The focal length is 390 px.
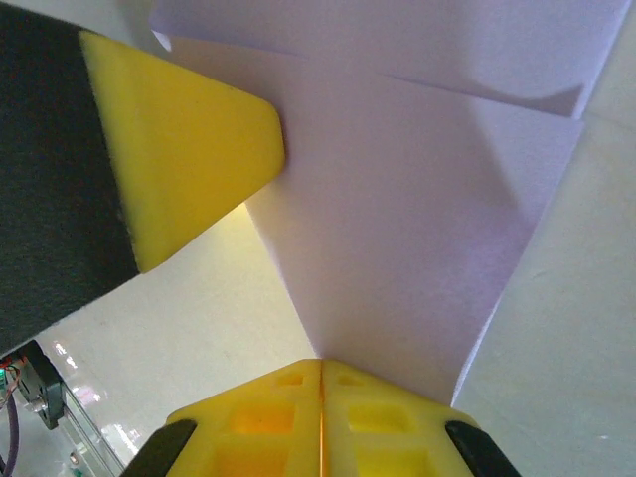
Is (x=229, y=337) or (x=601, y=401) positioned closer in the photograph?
(x=601, y=401)

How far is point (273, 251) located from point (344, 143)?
0.04 meters

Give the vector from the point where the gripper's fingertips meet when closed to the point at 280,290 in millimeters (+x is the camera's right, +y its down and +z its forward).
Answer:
(-11, -20, 7)

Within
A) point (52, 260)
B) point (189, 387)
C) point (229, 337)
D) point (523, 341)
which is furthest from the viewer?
point (189, 387)

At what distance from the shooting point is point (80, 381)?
248 millimetres

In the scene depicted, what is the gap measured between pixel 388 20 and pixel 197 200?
0.04 m

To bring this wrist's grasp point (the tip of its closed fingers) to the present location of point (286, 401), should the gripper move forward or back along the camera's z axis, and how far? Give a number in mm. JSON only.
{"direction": "back", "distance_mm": 23}

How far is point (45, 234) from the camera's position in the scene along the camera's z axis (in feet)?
0.15

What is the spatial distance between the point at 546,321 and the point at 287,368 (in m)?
0.05

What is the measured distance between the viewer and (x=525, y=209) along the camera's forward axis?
0.06m

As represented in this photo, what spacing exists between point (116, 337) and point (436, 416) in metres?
0.17

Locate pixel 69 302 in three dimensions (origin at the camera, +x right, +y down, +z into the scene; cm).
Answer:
(-3.1, 0.8, 4.8)

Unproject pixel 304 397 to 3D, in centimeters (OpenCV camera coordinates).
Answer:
(-0.2, 2.9, 7.2)

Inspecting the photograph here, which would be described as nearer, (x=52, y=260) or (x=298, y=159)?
(x=52, y=260)

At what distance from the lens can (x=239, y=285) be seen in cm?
11.1

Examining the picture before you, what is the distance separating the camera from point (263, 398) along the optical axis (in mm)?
72

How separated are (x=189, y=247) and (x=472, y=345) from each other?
0.09 metres

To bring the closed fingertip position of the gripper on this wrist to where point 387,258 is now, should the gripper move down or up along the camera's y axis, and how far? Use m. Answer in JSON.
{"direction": "up", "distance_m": 0.030}

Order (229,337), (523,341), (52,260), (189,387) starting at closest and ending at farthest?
(52,260) < (523,341) < (229,337) < (189,387)

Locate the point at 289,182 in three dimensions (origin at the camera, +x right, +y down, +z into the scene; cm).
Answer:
(-0.6, -1.3, 8.8)

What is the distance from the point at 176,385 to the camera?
158 millimetres

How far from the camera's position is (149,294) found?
150mm

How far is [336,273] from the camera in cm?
8.8

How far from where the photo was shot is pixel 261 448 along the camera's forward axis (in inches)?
2.30

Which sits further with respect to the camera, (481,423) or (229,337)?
(229,337)

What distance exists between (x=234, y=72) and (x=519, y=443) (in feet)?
0.32

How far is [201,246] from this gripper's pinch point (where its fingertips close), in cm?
5.3
